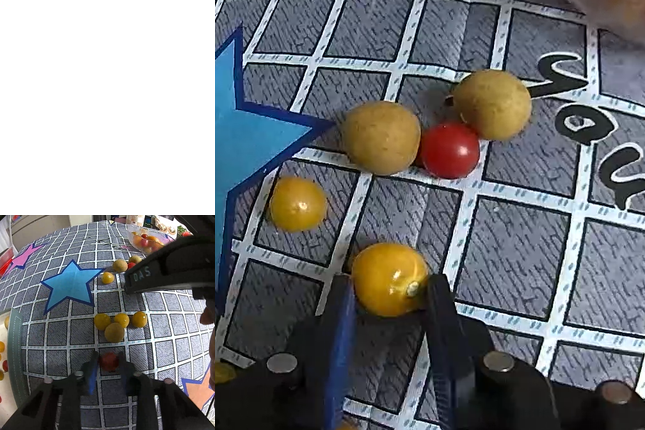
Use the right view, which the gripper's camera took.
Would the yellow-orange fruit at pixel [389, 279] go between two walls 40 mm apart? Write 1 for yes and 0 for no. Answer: 1
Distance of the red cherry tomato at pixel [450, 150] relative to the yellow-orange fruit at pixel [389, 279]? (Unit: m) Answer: 0.045 m.
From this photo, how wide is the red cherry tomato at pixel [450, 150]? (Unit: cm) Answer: 2.0 cm.
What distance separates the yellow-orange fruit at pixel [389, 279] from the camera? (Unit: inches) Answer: 4.5 in.
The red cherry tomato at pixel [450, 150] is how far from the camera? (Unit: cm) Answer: 12.6 cm.
